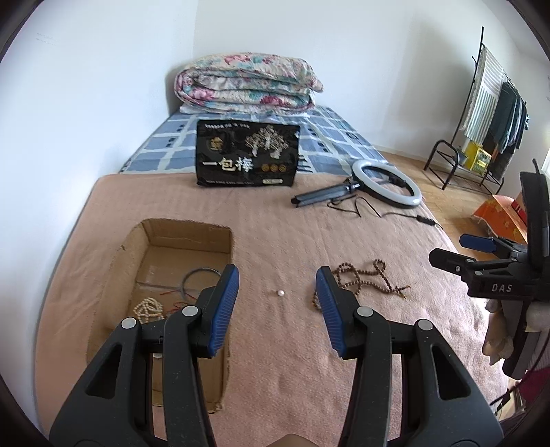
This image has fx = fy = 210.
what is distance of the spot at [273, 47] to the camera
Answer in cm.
~109.6 centimeters
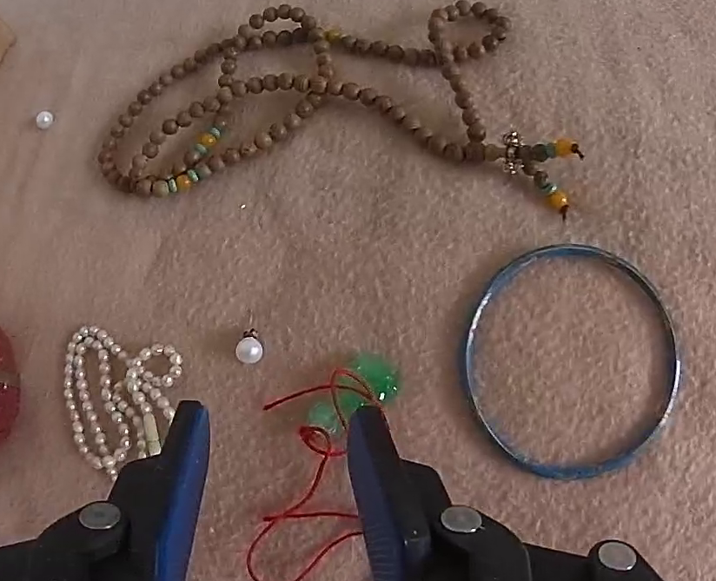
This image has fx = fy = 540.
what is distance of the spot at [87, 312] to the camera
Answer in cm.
~18.5 centimeters
